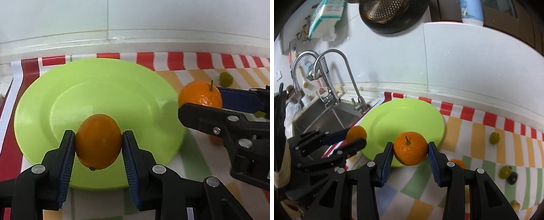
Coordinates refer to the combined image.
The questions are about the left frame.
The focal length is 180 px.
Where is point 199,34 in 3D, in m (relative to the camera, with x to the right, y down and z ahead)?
(0.144, -0.153, 0.346)

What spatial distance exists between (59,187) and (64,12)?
0.884ft

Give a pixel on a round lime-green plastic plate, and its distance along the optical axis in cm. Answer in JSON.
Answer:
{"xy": [100, 89], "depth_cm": 26.5}

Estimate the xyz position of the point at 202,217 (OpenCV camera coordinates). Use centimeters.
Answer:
(3.0, 4.5, 6.3)

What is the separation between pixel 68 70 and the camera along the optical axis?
270mm

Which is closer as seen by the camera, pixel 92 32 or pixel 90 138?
pixel 90 138

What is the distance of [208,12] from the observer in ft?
1.026

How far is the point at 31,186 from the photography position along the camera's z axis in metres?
0.060

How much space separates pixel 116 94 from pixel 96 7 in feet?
0.480

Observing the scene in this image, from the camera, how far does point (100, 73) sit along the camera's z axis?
0.281 metres

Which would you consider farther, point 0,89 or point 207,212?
point 0,89

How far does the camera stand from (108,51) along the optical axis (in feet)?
0.994

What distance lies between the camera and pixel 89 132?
0.111 meters

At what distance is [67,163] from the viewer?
0.281ft

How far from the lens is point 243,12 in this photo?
33.2 cm

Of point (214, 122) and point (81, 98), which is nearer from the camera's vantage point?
point (214, 122)

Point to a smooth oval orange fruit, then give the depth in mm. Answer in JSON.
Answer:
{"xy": [98, 141], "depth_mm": 110}

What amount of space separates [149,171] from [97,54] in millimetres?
260

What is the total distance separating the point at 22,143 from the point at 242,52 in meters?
0.502
